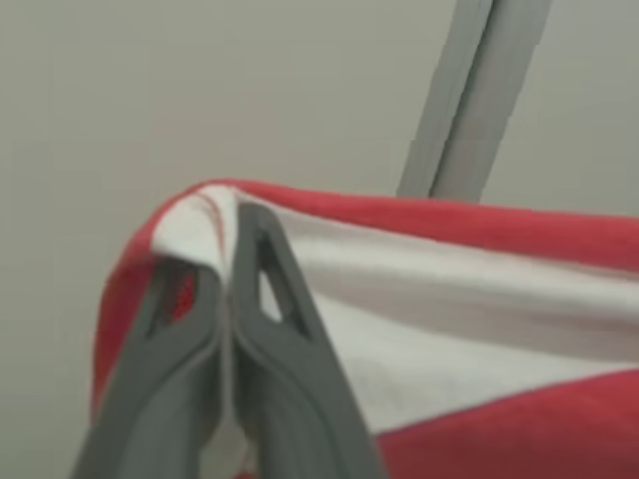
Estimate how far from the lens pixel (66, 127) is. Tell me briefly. The scene depth at pixel (66, 127) is 19.2 inches.
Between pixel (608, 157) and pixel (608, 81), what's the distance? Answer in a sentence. The direct distance between pixel (608, 157) and pixel (608, 81) works out to 2.5 inches.
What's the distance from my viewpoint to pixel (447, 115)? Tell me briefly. Pixel (447, 115) appears at a camera distance of 22.2 inches.
